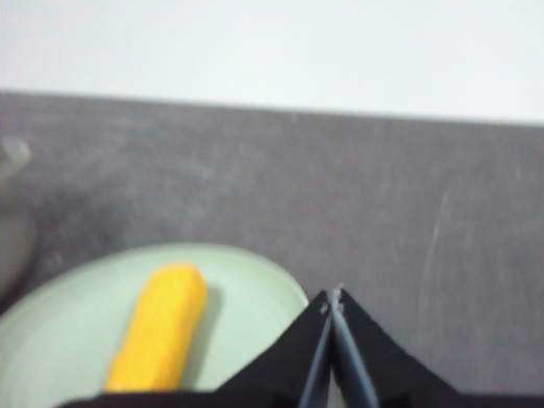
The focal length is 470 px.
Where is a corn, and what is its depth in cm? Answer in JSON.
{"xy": [158, 326], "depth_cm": 28.4}
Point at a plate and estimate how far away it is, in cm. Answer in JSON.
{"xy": [56, 348], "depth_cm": 31.0}
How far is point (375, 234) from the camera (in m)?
0.453
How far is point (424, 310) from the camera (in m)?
0.357
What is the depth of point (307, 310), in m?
0.115
